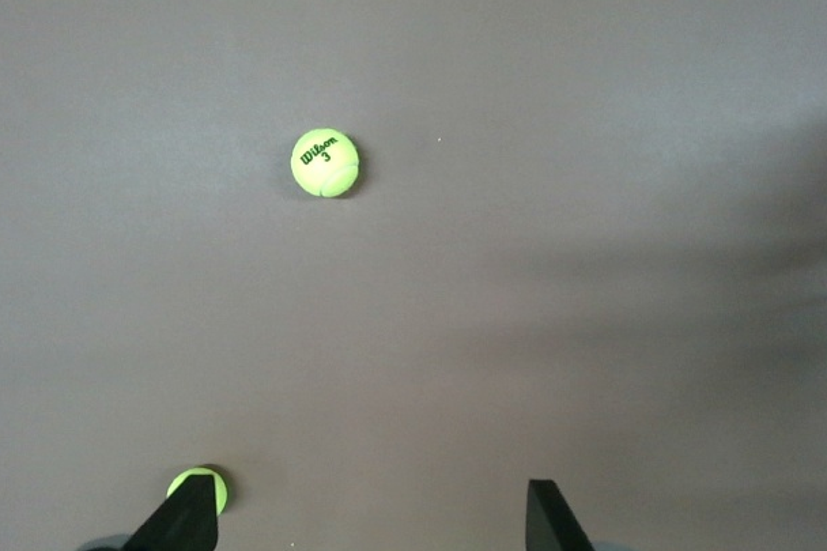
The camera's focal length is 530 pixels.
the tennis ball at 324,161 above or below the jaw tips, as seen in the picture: Above.
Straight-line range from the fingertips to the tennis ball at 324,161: 41.5 centimeters.
